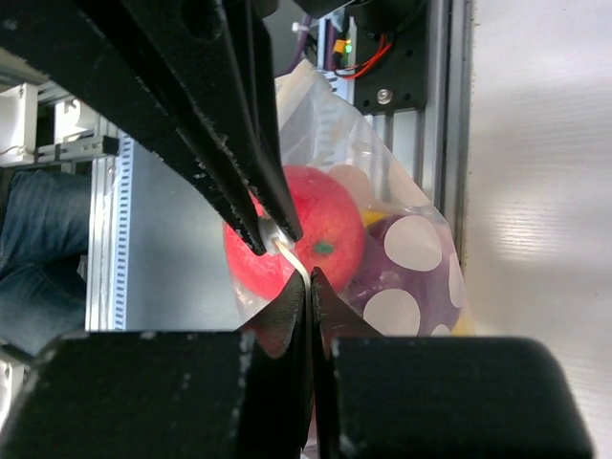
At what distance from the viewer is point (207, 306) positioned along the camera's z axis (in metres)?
0.497

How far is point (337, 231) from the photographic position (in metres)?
0.207

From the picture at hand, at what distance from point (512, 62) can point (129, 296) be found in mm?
594

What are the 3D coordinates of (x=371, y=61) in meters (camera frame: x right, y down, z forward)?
(0.059, -0.162, 0.355)

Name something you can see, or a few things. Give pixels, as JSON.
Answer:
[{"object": "zipper", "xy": [290, 253]}]

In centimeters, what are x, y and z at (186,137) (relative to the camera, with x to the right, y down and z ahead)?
(-3.8, -2.9, 11.5)

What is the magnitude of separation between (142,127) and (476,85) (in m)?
0.296

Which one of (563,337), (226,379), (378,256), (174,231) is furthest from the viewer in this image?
(174,231)

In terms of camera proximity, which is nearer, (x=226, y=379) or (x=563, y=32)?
(x=226, y=379)

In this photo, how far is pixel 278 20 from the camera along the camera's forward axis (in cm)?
43.2

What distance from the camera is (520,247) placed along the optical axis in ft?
0.973

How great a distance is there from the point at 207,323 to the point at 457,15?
44.5cm

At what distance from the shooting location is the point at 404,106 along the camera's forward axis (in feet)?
1.118

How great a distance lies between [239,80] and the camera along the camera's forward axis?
0.110 metres

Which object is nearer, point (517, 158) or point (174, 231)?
point (517, 158)

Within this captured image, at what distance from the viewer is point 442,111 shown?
33.1 cm

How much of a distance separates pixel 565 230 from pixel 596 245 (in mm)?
21

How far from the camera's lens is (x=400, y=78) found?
1.124 ft
